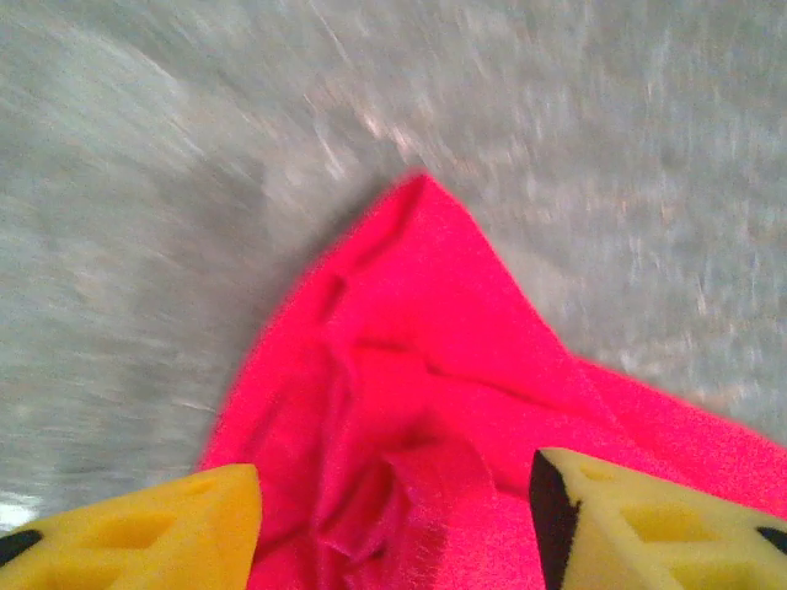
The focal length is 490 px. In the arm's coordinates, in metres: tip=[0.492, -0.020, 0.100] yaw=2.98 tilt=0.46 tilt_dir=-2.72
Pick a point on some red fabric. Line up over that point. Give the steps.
Red fabric: at (397, 398)
Where the gripper would land: (307, 354)
Error right in the image: about 0.029 m
Error up in the image: about -0.019 m
Image right, in the arm's axes = (cos(yaw), sin(yaw)) = (cos(2.98), sin(2.98)) = (-0.987, 0.161)
Image up, in the arm's axes = (-sin(yaw), cos(yaw)) = (-0.161, -0.987)
Move = error right * image right + error up * image up = 0.029 * (-0.987, 0.161) + (-0.019) * (-0.161, -0.987) = (-0.026, 0.023) m
Goal = tip + move = (0.492, -0.020) + (-0.026, 0.023) = (0.466, 0.003) m
Length of the move = sqrt((-0.026)^2 + 0.023^2) = 0.035 m
Lined up before moving (within 0.02 m)? 0.035 >= 0.02, so no
